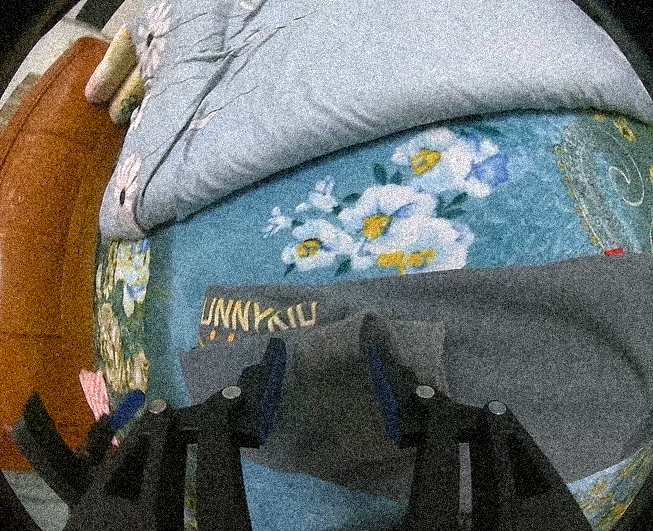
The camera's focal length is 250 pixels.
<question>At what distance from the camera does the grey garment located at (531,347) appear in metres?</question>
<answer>0.123</answer>
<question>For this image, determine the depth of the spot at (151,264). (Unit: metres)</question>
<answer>0.356</answer>
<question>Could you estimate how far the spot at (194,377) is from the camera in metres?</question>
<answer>0.195</answer>
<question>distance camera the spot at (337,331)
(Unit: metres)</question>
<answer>0.147</answer>
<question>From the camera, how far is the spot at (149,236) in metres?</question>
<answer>0.372</answer>
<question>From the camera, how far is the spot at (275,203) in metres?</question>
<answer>0.252</answer>
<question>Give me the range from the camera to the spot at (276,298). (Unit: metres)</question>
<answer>0.219</answer>
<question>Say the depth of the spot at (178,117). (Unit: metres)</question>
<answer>0.273</answer>
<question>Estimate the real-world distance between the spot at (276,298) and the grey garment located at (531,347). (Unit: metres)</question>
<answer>0.209</answer>
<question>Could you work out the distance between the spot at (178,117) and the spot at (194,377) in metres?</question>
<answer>0.361</answer>
